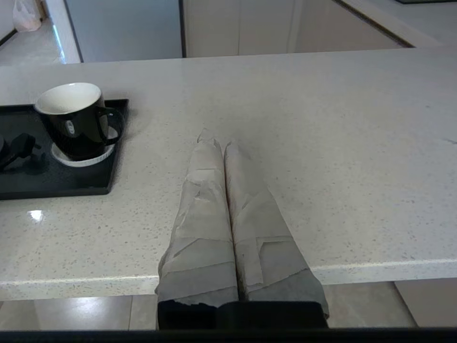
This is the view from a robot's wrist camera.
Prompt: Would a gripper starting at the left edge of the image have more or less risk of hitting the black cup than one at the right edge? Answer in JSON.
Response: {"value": "more"}

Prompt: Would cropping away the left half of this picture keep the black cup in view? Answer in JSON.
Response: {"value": "no"}

